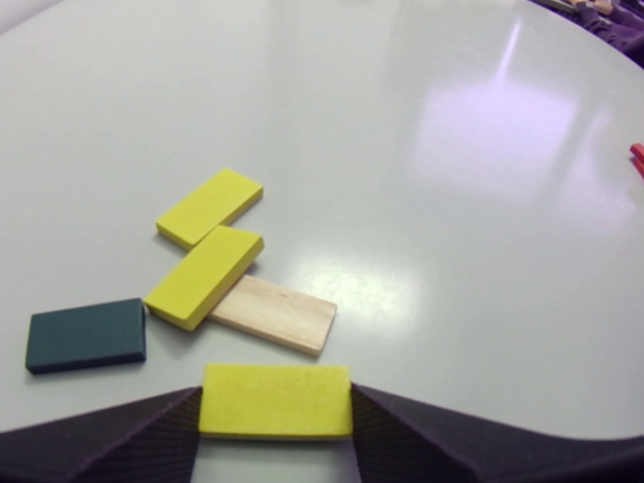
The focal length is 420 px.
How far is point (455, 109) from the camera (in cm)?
23.0
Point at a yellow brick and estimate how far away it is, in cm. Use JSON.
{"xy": [273, 402], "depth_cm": 14.2}
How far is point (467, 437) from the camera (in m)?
0.073
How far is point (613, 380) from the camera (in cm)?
12.0
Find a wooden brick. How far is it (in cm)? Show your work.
Position in the image: (275, 314)
Opposite edges: (226, 295), (329, 331)
Size in pixels = √((329 − 226)² + (331 − 295)²) = 109 px
Actual size ≈ 3.5 cm
Distance from the camera = focal length × actual size / size in pixels = 420 × 3.5 / 109 = 13.5 cm
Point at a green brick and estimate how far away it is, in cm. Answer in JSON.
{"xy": [86, 336], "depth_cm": 12.5}
